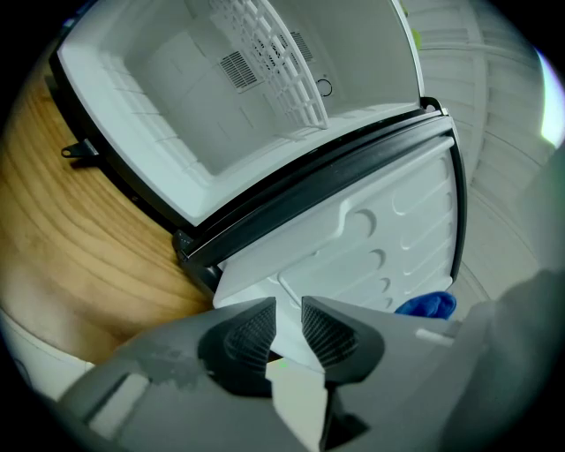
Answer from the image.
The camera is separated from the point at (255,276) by 0.095 m.
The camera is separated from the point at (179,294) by 0.137 m.
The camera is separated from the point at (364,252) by 0.152 m.
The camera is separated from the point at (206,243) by 0.139 m.
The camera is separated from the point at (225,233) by 0.135 m.
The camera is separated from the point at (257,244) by 0.144 m.
